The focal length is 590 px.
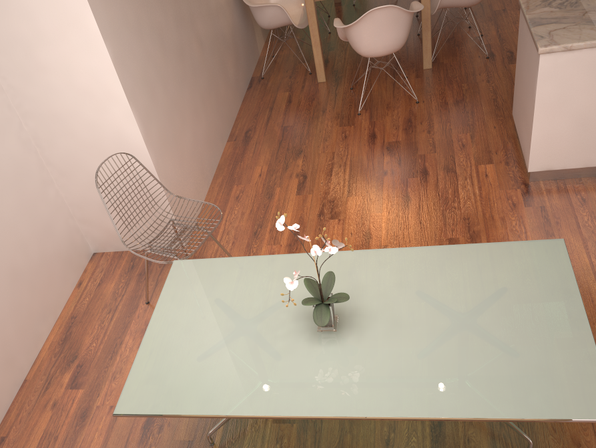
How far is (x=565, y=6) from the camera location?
3720 mm

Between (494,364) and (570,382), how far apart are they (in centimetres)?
26

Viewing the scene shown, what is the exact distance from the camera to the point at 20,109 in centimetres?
350

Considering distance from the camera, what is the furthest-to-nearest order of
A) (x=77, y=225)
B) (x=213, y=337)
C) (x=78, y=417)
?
(x=77, y=225) → (x=78, y=417) → (x=213, y=337)

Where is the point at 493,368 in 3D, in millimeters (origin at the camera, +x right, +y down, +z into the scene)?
(729, 539, 2176)

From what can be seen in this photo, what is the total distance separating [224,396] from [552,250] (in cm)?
155

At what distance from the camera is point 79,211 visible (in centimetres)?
395

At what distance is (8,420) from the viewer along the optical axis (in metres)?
3.10

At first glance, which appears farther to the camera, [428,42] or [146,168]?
[428,42]

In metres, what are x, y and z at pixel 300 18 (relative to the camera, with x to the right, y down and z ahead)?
(0.02, -1.90, 5.73)

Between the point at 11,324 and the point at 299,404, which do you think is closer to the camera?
the point at 299,404

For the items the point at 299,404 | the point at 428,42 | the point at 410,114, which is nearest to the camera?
the point at 299,404

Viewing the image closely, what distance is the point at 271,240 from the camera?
393cm

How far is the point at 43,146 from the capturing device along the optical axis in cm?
364

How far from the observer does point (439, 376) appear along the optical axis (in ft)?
7.18

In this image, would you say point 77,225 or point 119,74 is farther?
point 77,225

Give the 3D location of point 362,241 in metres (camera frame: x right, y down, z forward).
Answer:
(0.41, 0.11, 3.76)

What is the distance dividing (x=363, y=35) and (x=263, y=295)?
2.68 meters

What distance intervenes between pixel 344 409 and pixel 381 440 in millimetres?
606

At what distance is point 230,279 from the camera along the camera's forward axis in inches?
111

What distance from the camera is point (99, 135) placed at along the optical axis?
11.6 feet

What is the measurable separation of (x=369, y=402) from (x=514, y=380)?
0.53 metres

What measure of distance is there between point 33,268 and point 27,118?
2.92 feet
